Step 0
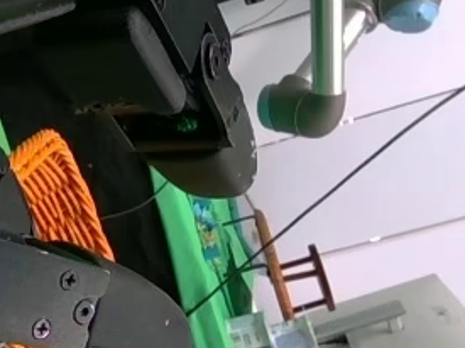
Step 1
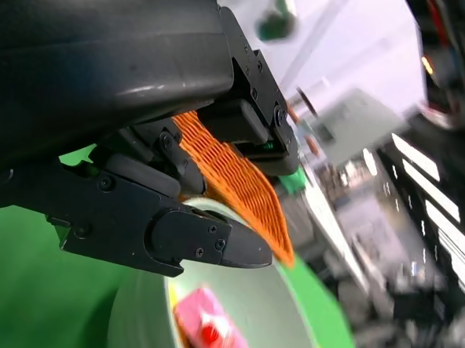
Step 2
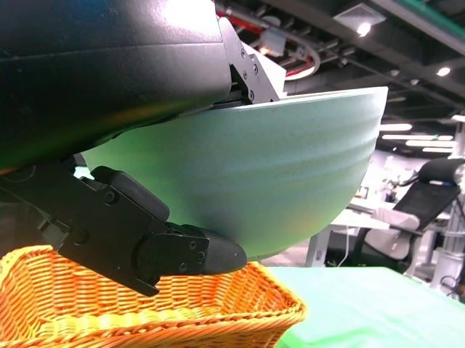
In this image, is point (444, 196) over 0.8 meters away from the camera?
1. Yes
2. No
1
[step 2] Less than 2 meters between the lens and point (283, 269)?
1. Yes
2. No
1
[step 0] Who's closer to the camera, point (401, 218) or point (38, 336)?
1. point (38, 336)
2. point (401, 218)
1
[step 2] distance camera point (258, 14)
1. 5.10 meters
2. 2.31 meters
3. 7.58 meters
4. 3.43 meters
4
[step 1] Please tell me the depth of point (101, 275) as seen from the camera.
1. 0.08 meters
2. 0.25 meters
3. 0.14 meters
2
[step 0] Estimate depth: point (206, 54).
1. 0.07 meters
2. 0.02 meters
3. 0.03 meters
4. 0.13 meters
4
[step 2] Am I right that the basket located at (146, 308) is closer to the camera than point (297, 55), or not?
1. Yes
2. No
1
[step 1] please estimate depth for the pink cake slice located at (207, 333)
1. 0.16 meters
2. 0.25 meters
2
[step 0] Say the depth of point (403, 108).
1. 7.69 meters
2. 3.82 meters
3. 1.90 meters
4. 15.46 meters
3
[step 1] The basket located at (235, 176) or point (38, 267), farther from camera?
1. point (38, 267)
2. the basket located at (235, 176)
2
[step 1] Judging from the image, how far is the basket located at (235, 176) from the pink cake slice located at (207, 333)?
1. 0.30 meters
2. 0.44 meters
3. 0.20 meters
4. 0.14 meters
1
